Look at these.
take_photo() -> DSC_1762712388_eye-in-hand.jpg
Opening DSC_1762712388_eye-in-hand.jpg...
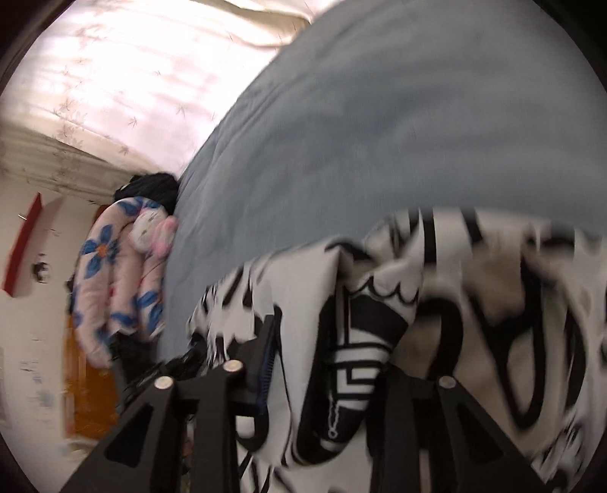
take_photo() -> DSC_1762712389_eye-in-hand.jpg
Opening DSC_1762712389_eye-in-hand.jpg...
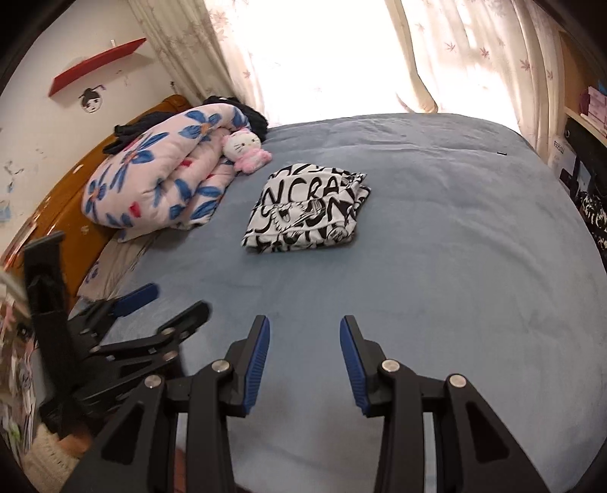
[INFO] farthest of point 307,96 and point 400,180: point 307,96
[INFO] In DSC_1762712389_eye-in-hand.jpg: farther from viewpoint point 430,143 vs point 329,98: point 329,98
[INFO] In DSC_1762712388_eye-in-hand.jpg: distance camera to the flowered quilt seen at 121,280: 64.8 centimeters
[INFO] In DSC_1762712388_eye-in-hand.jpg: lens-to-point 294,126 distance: 32.3 centimeters
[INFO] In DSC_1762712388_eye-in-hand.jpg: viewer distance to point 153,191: 88.9 centimeters
